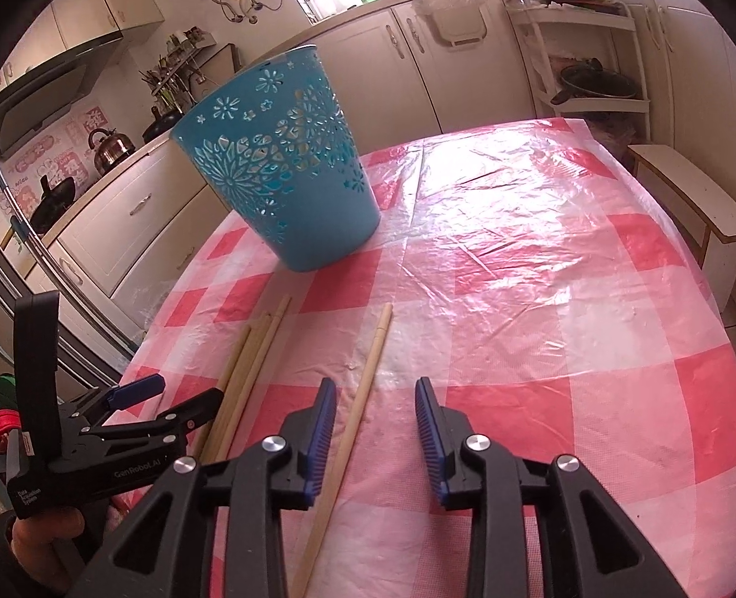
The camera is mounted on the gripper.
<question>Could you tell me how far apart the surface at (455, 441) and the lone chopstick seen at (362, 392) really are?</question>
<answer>~6.8 centimetres.</answer>
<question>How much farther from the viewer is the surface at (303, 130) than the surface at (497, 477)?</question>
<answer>~10.5 centimetres.</answer>
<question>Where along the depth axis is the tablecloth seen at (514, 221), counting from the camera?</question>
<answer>~18.1 centimetres.</answer>
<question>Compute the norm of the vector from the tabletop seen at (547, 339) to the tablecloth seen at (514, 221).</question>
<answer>~9.6 centimetres.</answer>
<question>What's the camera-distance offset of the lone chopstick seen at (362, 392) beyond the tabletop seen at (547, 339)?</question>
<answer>~2.4 centimetres.</answer>
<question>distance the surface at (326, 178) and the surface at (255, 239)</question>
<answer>~18.4 centimetres.</answer>
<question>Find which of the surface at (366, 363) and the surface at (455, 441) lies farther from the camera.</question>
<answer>The surface at (366, 363).</answer>
